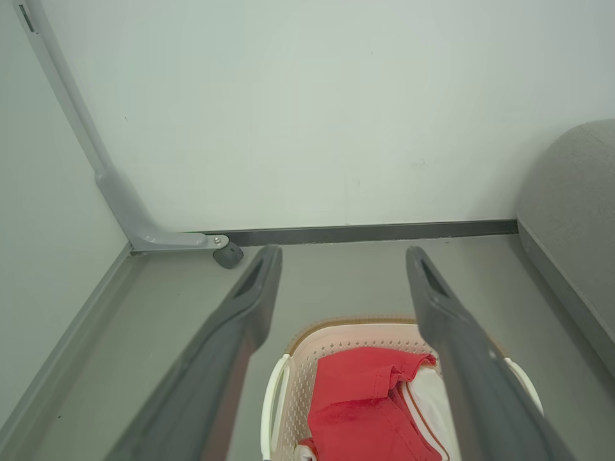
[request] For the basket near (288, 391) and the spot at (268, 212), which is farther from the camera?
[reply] The spot at (268, 212).
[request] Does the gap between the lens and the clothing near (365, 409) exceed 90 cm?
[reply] Nope.
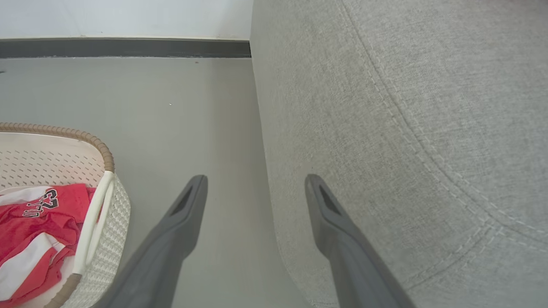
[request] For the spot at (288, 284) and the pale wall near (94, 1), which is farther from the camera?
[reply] The pale wall near (94, 1).
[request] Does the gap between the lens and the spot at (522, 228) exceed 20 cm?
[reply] Nope.
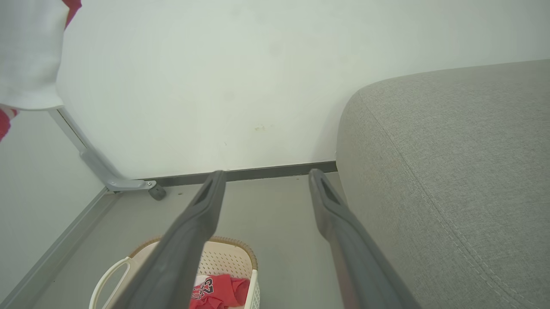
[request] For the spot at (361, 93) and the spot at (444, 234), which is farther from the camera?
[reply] The spot at (361, 93).
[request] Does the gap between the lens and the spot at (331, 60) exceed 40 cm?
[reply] Yep.
